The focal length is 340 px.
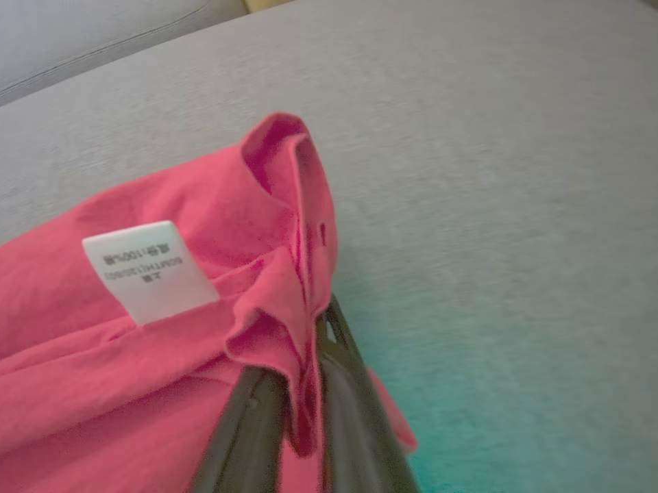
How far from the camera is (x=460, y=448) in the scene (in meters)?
0.11

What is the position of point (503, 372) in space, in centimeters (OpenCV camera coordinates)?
(6.3, 4.6, 12.3)

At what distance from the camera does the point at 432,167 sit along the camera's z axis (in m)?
0.17

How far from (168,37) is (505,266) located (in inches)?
19.58

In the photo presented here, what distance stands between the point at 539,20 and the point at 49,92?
383 mm

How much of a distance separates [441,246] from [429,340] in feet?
0.14

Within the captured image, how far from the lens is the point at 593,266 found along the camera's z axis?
5.54 inches

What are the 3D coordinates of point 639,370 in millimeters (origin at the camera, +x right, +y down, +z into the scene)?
(108, 43, 119)

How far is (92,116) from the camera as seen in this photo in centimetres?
23.2

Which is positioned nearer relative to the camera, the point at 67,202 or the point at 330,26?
the point at 67,202

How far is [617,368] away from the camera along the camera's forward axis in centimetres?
12.0

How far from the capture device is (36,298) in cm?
11.7

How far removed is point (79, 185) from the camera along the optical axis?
0.626ft

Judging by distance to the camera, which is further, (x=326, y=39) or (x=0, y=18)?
(x=0, y=18)

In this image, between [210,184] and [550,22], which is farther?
[550,22]

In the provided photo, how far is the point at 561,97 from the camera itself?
0.19 m

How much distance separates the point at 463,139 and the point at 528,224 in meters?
0.06
